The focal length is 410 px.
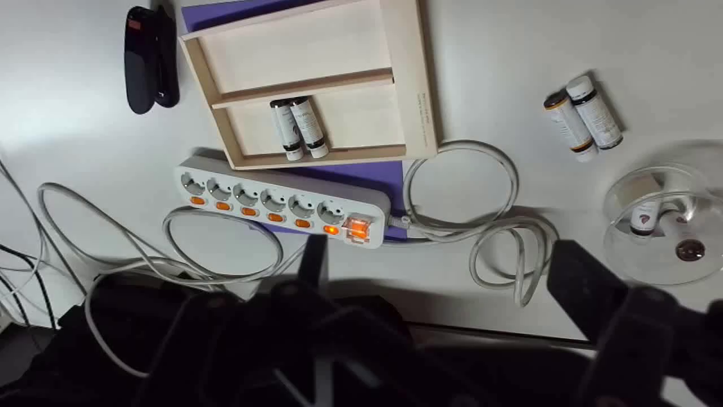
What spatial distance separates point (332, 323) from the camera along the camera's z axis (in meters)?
0.09

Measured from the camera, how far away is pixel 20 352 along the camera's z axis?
3.310ft

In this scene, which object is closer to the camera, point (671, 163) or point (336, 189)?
point (671, 163)

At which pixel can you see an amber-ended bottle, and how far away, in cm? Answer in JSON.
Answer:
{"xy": [570, 125], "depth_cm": 42.9}

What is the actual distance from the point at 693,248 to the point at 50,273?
1.11m

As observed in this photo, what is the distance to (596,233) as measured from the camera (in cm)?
51.0

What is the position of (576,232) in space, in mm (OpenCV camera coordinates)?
(265, 33, 516)

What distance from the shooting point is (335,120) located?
51.1 centimetres

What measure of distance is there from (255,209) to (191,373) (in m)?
0.51

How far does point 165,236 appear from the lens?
2.368 ft

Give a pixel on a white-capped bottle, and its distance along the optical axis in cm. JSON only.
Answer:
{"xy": [598, 120], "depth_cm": 41.9}

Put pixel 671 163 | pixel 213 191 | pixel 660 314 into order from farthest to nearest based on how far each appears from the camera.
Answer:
pixel 213 191
pixel 671 163
pixel 660 314

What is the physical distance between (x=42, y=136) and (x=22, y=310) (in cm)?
58.2

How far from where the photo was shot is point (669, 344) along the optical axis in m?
0.09

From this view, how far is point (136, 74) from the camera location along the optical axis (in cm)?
49.0

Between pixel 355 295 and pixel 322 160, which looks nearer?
pixel 322 160

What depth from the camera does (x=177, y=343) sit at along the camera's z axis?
0.09 m

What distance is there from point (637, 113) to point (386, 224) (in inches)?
12.09

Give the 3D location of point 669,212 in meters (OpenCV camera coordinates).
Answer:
(0.331, 0.007, 0.450)
